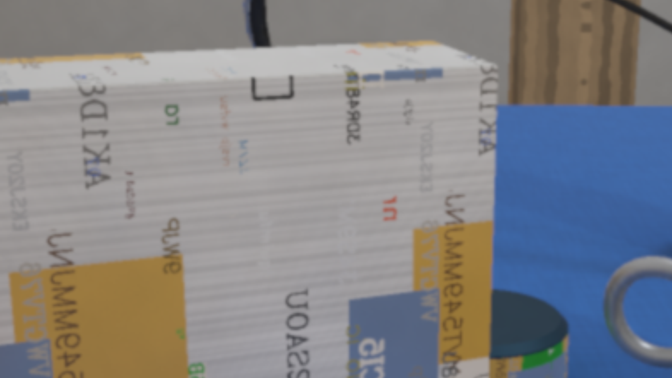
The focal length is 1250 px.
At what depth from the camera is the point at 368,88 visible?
0.432m

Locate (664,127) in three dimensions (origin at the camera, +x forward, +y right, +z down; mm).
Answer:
(1167, 311, -59)

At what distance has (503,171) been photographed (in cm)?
100.6

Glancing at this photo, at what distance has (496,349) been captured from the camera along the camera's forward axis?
0.561 m

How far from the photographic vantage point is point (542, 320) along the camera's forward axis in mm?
590

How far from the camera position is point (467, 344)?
18.52 inches

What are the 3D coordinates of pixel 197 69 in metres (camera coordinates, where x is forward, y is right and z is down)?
(0.433, -0.046, -0.040)

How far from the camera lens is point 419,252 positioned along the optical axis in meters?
0.454

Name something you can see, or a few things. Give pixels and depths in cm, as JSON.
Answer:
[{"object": "box", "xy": [159, 307], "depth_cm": 42.8}]

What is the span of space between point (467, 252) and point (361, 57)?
0.081m

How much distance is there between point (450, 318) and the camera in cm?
46.5

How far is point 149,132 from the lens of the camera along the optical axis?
41.2cm
